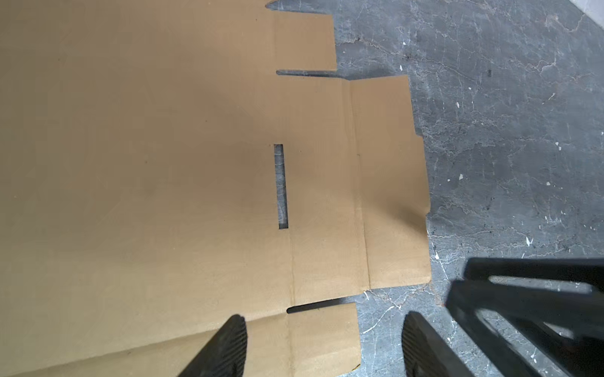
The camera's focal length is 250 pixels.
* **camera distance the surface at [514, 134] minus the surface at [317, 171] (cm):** 6.7
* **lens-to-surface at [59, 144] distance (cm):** 15.8
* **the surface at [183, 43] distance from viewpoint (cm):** 18.1
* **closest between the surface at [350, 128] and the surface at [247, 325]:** surface at [247, 325]
